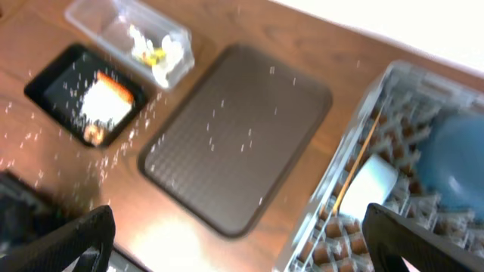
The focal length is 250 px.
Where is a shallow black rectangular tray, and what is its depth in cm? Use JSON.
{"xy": [46, 85], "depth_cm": 63.2}
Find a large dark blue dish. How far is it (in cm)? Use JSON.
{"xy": [454, 163], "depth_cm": 41.8}
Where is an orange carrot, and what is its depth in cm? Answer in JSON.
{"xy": [114, 89], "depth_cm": 60.5}
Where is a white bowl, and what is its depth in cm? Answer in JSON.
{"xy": [371, 181], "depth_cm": 38.6}
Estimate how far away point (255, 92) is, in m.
0.59
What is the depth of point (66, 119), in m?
0.61
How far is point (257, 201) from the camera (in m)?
0.51
